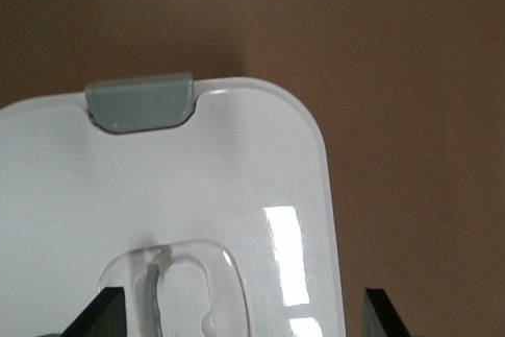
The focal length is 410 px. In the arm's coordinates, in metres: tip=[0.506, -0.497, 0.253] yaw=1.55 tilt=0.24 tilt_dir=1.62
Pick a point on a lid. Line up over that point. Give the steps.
Lid: pixel (202, 215)
Spot straight below the gripper: (215, 241)
Gap right in the image ~ -0.008 m
Gap up in the image ~ 0.018 m
Image right, in the arm's axes = (cos(yaw), sin(yaw)) = (cos(1.55), sin(1.55)) = (0.021, 1.000)
Image up, in the arm's axes = (-sin(yaw), cos(yaw)) = (-1.000, 0.021)
Move = gap right * image right + gap up * image up = -0.008 * (0.021, 1.000) + 0.018 * (-1.000, 0.021) = (-0.018, -0.008) m
Target = tip + move = (0.506, -0.497) + (-0.018, -0.008) = (0.488, -0.505) m
Distance to move = sqrt((-0.018)**2 + (-0.008)**2) = 0.01970 m
Lined up before moving (within 0.02 m)? 0.01970 < 0.02, so yes
